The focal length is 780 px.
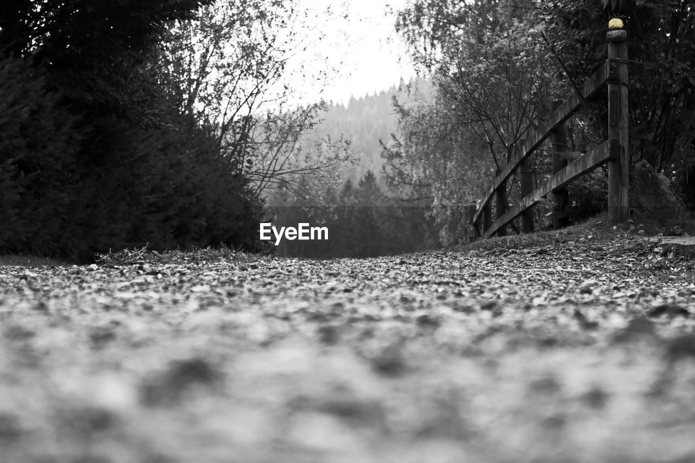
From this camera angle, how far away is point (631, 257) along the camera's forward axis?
592cm

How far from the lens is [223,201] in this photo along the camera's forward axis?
51.2 feet

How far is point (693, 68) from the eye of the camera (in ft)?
29.0

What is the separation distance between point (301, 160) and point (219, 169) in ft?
26.1

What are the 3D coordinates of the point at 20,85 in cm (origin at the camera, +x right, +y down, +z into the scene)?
(-347, -155, 832)

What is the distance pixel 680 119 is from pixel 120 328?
8.42 metres

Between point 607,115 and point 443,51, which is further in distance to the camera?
point 443,51

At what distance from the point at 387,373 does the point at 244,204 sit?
16.5 metres

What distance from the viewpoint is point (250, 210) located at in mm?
17625

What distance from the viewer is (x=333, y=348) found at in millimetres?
1337

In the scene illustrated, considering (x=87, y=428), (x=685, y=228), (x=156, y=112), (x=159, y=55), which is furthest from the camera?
(x=159, y=55)

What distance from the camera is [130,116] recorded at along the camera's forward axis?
1043cm

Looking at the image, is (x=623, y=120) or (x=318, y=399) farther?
(x=623, y=120)

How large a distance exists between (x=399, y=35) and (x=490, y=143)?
30.2ft

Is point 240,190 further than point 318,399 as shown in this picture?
Yes

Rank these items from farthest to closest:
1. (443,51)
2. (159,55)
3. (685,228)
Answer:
(443,51), (159,55), (685,228)

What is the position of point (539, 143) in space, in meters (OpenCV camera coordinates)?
(2.27, -1.04, 9.24)

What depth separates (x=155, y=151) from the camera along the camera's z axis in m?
11.8

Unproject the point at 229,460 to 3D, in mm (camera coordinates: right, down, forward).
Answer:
(-111, 216, 741)

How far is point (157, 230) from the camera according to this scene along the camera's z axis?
12.3 m

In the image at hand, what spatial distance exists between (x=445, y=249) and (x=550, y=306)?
24.6 ft

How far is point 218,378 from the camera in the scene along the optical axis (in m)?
1.04

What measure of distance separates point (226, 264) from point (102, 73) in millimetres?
5343
